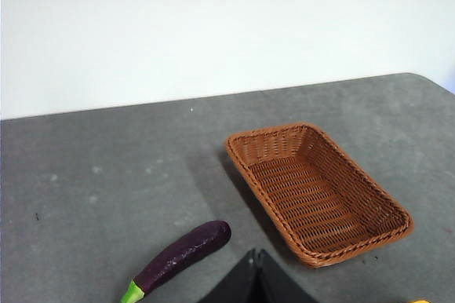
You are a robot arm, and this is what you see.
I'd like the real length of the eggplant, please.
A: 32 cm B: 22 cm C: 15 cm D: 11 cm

C: 15 cm

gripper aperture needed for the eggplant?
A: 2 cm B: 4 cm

B: 4 cm

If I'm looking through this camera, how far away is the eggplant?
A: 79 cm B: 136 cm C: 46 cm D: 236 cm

C: 46 cm

